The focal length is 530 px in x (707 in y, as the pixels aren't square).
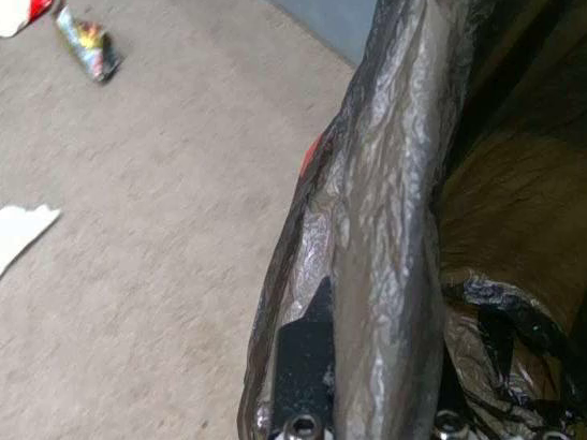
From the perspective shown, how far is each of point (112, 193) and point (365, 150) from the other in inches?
28.21

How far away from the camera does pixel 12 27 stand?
1.058 meters

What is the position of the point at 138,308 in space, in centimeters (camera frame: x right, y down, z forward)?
(-19.3, 8.4, 65.8)

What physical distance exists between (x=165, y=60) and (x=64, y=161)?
0.229 meters

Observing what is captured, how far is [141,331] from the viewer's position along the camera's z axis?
0.639 meters

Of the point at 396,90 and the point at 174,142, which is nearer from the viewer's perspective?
the point at 396,90

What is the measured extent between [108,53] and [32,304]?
0.403m

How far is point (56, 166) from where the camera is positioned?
0.822m

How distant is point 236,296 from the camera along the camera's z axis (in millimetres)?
652

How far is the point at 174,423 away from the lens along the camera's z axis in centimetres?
56.6

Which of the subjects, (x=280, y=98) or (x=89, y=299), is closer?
(x=89, y=299)

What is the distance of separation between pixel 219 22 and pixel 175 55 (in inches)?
3.99

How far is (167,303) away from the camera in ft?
2.157

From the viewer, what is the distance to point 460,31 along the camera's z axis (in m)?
0.116

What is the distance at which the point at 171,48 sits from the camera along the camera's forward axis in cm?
96.7

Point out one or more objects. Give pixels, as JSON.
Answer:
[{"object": "black liner", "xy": [378, 230]}]

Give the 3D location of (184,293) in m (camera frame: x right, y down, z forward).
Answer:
(-0.138, 0.070, 0.663)

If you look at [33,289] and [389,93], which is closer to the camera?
[389,93]
